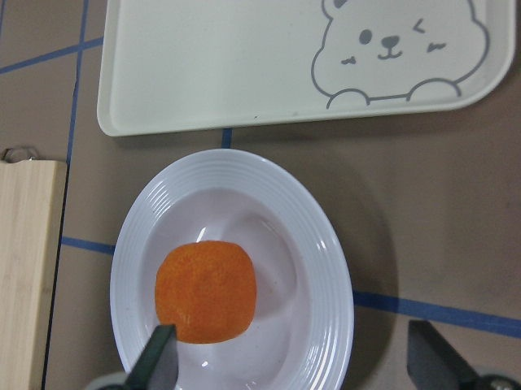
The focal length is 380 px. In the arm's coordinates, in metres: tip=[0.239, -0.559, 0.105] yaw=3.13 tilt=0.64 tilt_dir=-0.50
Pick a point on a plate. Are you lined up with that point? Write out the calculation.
Plate: pixel (220, 194)
Going straight down, the gripper lands at: (351, 314)
Error right in the image ≈ -0.101 m
Error up in the image ≈ 0.083 m
Image right, in the arm's axes = (cos(yaw), sin(yaw)) = (cos(3.13), sin(3.13)) = (-1.000, 0.012)
Image up, in the arm's axes = (-sin(yaw), cos(yaw)) = (-0.012, -1.000)
Move = error right × image right + error up × image up = -0.101 × (-1.000, 0.012) + 0.083 × (-0.012, -1.000) = (0.100, -0.084) m
Goal = tip + move = (0.239, -0.559) + (0.100, -0.084) = (0.339, -0.643) m
Distance to move = √(0.100² + (-0.084)²) = 0.131 m
Lined up (within 0.02 m)? 0.131 ≥ 0.02, so no
